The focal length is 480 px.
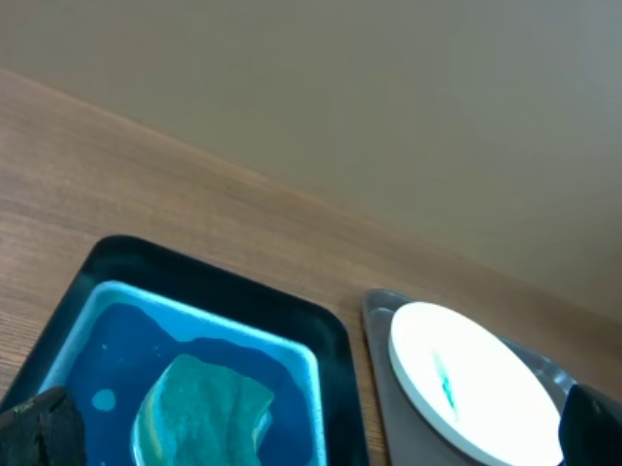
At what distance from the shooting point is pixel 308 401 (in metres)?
0.331

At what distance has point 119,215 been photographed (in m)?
0.411

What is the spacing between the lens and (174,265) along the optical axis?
33.7 cm

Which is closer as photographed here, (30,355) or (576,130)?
(30,355)

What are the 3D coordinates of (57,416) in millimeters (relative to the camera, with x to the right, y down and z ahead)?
(-46, 34, 88)

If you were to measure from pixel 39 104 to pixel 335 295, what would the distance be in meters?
0.361

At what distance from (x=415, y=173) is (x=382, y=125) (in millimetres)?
88

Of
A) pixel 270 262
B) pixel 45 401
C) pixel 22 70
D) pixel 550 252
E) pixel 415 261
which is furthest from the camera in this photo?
pixel 550 252

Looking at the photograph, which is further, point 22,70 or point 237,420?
point 22,70

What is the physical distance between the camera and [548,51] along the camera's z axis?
580 millimetres

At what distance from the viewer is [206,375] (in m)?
0.270

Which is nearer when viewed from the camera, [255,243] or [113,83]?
[255,243]

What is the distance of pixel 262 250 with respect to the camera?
47.4 cm

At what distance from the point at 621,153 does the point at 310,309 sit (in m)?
0.562

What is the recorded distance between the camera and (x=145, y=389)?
0.279 metres

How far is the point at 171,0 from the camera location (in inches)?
20.22

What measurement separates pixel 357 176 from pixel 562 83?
285 mm

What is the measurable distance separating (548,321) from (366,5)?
505mm

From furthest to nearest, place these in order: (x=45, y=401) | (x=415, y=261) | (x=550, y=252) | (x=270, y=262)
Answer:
(x=550, y=252)
(x=415, y=261)
(x=270, y=262)
(x=45, y=401)

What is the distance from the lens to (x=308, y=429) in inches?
12.28

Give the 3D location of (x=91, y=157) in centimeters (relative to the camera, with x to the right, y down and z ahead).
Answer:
(-21.0, -7.2, 46.3)

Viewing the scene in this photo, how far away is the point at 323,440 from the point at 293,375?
53mm

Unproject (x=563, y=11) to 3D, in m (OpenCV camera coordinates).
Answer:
(0.296, -0.260, 0.556)
